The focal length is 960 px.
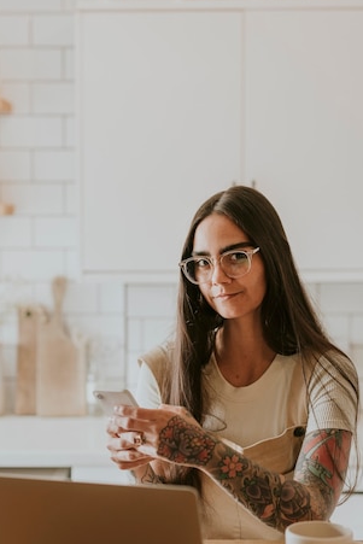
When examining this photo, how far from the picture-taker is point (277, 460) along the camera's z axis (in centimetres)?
226

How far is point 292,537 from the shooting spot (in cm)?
156

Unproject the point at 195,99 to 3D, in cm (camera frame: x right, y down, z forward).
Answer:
(5, -60, 337)

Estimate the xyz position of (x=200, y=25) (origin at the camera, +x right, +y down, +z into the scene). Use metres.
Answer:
(0.07, -0.85, 3.34)

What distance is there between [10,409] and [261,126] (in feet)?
4.96

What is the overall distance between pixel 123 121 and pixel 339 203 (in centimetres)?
81

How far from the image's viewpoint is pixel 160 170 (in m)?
3.38

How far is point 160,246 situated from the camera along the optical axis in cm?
340

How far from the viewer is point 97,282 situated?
3627mm

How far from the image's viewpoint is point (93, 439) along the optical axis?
3304mm

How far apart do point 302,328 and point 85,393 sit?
1.60m

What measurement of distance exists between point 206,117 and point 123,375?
111cm

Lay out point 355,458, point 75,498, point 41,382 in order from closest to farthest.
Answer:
point 75,498 → point 355,458 → point 41,382

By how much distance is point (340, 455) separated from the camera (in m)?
2.04

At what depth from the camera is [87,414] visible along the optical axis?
12.2 feet

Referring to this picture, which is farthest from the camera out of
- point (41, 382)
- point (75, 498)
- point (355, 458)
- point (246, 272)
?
point (41, 382)

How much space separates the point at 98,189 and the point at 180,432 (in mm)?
1747

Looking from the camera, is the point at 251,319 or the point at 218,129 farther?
the point at 218,129

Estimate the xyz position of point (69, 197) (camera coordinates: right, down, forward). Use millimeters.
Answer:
(-447, -298, 3830)

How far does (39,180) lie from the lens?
3825mm

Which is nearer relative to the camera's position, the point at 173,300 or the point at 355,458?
the point at 355,458

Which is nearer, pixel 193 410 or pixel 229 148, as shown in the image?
pixel 193 410

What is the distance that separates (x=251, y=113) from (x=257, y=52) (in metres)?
0.21
